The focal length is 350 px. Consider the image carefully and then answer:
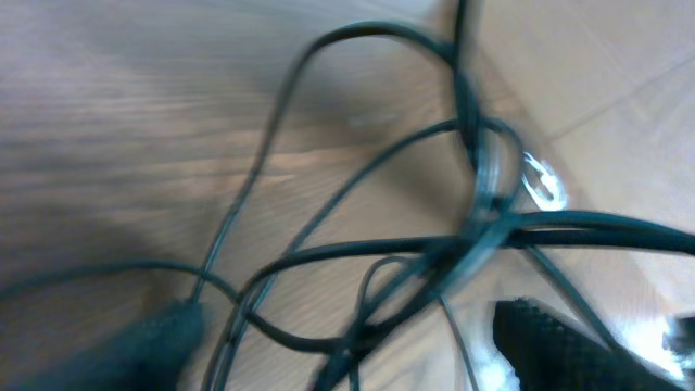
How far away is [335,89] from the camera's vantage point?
15.38 inches

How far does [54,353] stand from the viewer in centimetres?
16.3

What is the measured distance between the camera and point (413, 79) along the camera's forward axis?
51.3cm

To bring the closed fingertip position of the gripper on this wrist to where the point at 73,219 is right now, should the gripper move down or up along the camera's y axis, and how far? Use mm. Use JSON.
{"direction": "up", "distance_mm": 20}

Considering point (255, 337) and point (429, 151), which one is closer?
point (255, 337)

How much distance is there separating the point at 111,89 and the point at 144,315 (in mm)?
156

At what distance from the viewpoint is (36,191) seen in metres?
0.189

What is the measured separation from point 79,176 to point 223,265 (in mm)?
98

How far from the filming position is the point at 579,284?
508 millimetres

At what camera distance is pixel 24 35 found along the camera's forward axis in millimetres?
224

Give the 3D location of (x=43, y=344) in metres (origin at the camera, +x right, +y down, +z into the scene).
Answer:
(-0.143, 0.069, 0.162)

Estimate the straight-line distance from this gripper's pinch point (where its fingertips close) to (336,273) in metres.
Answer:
0.182

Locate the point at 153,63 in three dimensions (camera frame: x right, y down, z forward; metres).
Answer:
(-0.153, -0.103, 0.271)

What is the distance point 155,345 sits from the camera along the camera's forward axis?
0.242 ft

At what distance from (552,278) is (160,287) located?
0.468 meters

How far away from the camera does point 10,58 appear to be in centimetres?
21.3

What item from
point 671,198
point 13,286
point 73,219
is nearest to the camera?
point 13,286

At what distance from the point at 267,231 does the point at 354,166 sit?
12.4cm

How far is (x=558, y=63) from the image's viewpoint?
0.689 metres

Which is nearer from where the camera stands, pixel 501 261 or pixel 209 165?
pixel 209 165

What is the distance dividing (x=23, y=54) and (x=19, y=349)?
0.581ft

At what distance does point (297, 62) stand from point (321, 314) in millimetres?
261

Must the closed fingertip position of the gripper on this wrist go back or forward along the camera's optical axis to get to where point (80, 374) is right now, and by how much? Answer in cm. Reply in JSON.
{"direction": "back", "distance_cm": 3.8}

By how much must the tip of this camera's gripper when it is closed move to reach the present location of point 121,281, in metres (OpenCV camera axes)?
(-0.125, 0.013, 0.096)

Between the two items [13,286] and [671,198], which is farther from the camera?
[671,198]

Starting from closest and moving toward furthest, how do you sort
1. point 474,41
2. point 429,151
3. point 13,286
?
point 13,286, point 429,151, point 474,41

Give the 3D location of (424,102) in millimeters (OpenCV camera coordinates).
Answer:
(104, -132, 499)
